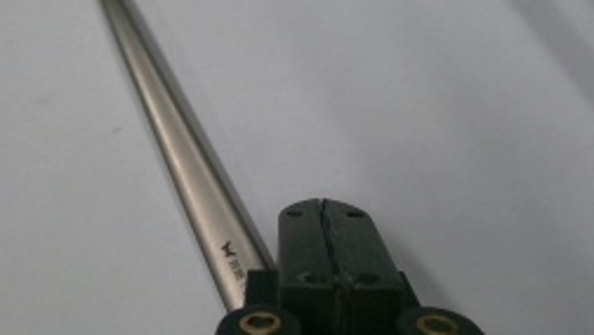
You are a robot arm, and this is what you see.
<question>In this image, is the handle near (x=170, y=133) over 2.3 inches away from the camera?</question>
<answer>yes</answer>
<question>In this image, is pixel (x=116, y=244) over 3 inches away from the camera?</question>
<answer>yes</answer>
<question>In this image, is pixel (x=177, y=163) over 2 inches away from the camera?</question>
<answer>yes</answer>
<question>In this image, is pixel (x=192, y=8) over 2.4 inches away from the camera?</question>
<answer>yes</answer>
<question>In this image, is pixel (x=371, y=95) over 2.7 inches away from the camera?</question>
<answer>yes</answer>
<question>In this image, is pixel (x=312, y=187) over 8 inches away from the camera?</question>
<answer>no</answer>
